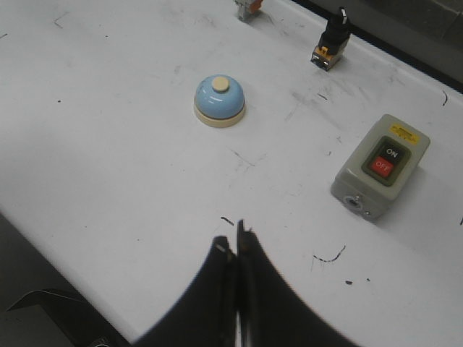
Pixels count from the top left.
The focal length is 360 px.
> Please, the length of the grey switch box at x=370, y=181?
Looks like 10.7 cm.
